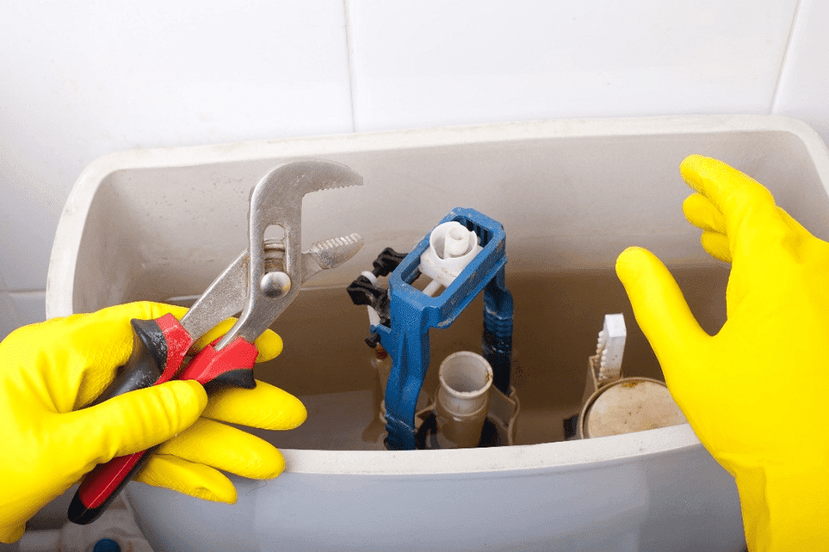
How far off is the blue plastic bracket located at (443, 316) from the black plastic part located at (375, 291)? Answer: 5.2 cm
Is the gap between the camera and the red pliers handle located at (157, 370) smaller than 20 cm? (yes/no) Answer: No.
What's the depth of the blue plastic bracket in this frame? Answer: Roughly 50.5 cm.
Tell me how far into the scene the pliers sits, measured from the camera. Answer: About 45.6 cm from the camera.
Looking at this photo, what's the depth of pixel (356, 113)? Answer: Close to 59.2 cm.
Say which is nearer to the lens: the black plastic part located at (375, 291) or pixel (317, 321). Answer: The black plastic part located at (375, 291), I think.
